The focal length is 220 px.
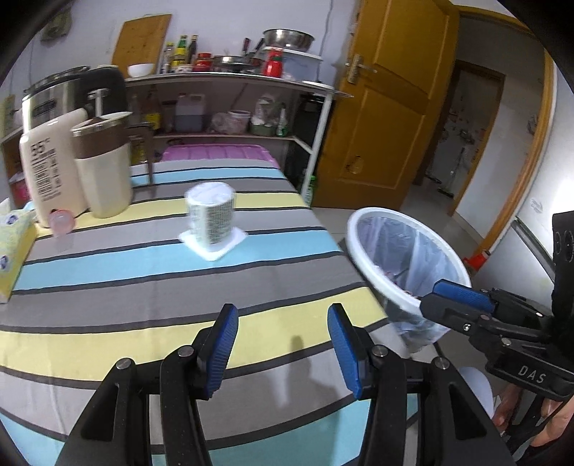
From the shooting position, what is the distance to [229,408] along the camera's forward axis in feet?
0.401

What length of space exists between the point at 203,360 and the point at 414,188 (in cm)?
300.8

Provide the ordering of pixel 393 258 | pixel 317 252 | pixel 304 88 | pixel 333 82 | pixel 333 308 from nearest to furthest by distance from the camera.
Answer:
pixel 333 308, pixel 317 252, pixel 393 258, pixel 304 88, pixel 333 82

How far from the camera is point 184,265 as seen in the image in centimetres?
21.1

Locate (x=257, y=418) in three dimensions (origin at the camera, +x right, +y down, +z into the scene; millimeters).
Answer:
(-19, 117, 120)

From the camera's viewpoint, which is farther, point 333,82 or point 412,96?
point 333,82

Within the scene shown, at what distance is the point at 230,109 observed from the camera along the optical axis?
108.6cm

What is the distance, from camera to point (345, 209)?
4.828 feet

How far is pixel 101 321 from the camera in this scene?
13.9 centimetres

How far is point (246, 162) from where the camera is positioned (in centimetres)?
43.5

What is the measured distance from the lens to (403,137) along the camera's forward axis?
115.4 cm

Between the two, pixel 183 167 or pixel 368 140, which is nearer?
pixel 183 167

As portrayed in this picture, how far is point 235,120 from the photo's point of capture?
0.996 metres

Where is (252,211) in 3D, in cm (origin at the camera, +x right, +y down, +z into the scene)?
(-4.5, -5.4, 30.4)

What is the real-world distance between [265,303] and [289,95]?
4.405 ft

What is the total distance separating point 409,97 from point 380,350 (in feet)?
4.903

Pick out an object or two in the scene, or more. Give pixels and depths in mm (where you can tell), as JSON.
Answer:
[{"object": "white bin", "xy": [366, 265], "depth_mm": 259}, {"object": "yellow door", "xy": [387, 118], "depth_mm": 1041}, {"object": "pink cap", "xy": [63, 220]}, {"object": "upside-down white tub", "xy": [212, 215], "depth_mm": 201}, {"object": "cream bottle", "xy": [40, 168]}, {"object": "brown lid", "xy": [102, 141]}]

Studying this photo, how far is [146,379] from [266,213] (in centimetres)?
26.6
